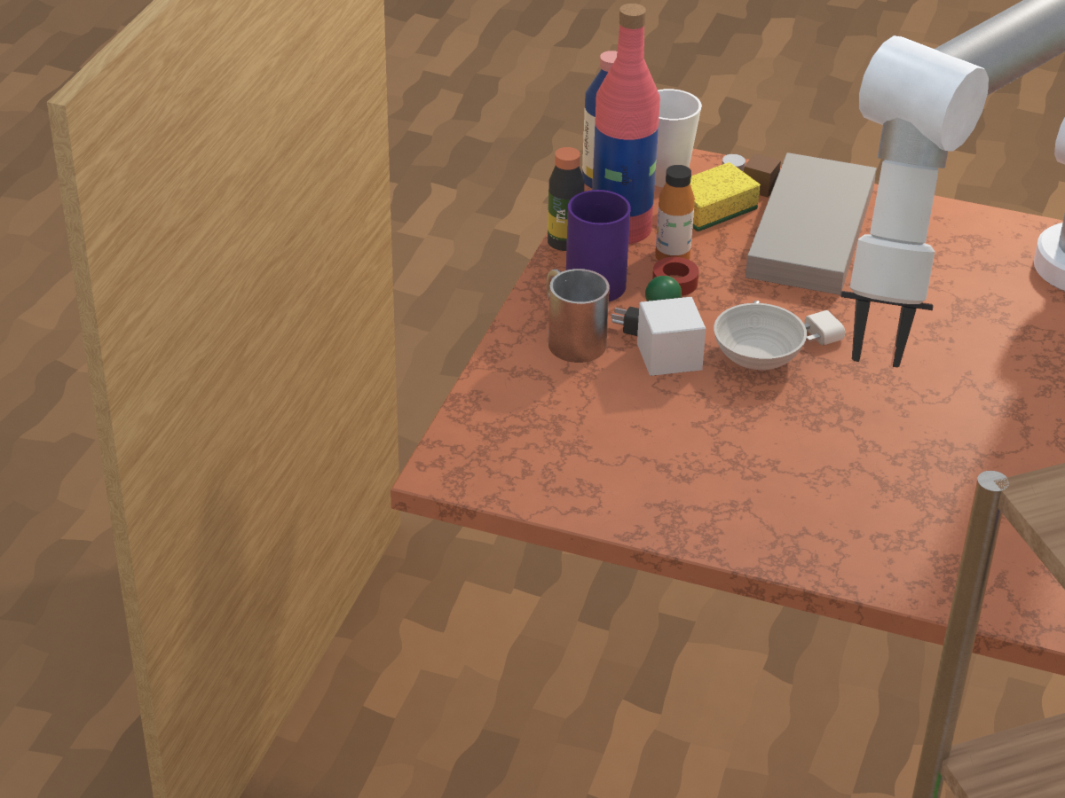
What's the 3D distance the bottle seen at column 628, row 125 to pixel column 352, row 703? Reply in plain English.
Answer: Measured in 3D, the distance from the bottle seen at column 628, row 125 to pixel column 352, row 703 is 1.05 m.
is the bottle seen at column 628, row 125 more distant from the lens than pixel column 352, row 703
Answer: no
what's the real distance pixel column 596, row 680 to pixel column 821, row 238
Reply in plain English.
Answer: Pixel column 596, row 680 and pixel column 821, row 238 sit about 0.89 m from each other.
